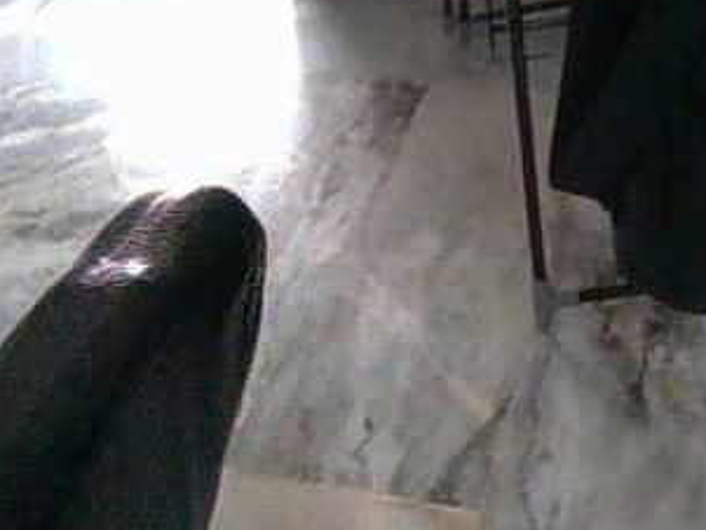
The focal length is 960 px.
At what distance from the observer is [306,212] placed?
1.399 meters

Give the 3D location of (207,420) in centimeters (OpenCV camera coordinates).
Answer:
(-1.2, 1.3, 8.7)

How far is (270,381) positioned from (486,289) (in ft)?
0.949

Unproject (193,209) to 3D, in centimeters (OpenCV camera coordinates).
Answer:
(-1.5, -0.5, 9.4)

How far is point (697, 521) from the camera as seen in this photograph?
3.001 ft

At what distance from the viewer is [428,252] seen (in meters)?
1.291

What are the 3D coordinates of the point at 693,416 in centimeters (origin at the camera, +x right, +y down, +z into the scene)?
(36.8, 16.6, 101.3)

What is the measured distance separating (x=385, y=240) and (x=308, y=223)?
121mm

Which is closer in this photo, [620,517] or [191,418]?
[191,418]

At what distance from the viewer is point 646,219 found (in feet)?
2.103

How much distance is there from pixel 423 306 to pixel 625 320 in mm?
252

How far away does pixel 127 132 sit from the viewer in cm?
163.1

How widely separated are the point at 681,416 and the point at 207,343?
3.328 feet

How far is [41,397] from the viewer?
70 millimetres

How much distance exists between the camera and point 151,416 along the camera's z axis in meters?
0.075

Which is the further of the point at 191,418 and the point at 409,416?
the point at 409,416

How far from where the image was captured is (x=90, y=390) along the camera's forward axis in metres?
0.071

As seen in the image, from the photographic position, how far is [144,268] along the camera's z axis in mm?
82

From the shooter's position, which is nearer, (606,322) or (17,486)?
(17,486)
